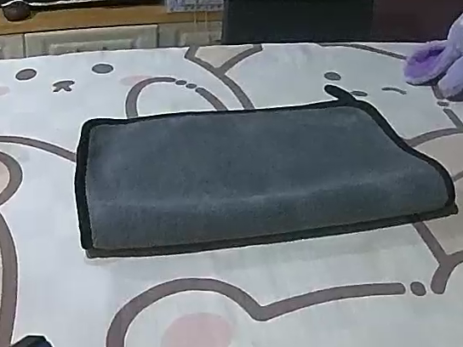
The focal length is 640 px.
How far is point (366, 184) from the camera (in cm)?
50.5
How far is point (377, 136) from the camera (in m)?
0.59
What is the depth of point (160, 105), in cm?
63.3
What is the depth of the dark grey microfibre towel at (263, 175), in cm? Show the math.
Real size ≈ 29.8 cm
Endpoints: (76, 191), (434, 161)
Size in the image = √((434 - 76)² + (191 - 161)²) = 359 px
Distance from the camera = focal length · real size / size in the image = 640 · 29.8 / 359 = 53.1 cm
